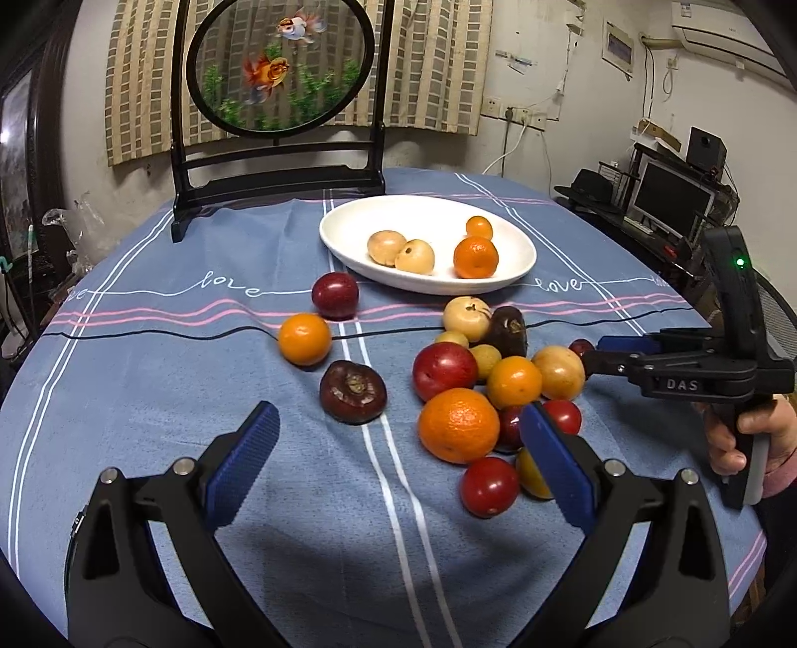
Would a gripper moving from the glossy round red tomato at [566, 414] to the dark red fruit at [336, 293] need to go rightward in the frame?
No.

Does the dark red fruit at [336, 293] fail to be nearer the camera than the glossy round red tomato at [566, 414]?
Yes.

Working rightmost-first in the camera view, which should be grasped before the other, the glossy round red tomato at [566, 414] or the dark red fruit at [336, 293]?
The glossy round red tomato.

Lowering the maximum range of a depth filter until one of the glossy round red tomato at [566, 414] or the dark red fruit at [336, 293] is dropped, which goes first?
The dark red fruit.

